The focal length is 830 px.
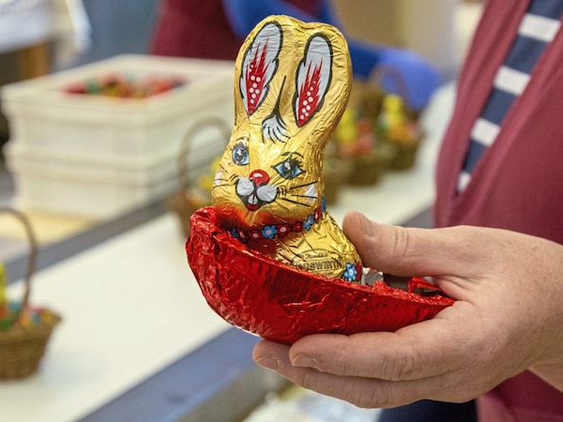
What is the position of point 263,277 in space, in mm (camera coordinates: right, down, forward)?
(-10, 35, 440)

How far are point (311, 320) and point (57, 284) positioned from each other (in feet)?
2.77

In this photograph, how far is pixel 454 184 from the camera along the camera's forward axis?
73 cm

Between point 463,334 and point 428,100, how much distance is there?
1.69 meters

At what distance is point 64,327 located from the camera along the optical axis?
1.10 meters

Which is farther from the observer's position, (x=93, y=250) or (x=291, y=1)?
(x=291, y=1)

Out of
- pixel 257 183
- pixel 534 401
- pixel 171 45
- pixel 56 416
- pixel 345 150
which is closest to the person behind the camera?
pixel 257 183

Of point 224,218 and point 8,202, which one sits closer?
point 224,218

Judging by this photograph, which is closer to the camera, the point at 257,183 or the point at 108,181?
the point at 257,183

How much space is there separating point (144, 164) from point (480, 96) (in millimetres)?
1036

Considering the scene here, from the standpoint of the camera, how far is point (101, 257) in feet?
4.34

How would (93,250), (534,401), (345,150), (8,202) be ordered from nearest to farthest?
(534,401) < (93,250) < (345,150) < (8,202)

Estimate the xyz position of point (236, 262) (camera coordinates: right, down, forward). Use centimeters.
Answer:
(-2, 3, 44)

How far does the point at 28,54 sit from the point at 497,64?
118 inches

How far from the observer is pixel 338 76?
461mm

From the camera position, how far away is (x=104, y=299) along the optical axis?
1.17 metres

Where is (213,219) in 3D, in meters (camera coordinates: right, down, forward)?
(-0.04, 0.01, 0.47)

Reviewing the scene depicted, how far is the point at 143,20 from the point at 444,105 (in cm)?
193

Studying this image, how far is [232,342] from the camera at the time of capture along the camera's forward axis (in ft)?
3.34

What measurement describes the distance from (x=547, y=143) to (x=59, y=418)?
566mm

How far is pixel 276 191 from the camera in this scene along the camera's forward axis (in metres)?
0.46

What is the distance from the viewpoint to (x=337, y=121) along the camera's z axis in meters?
0.48

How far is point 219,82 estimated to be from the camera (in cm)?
189
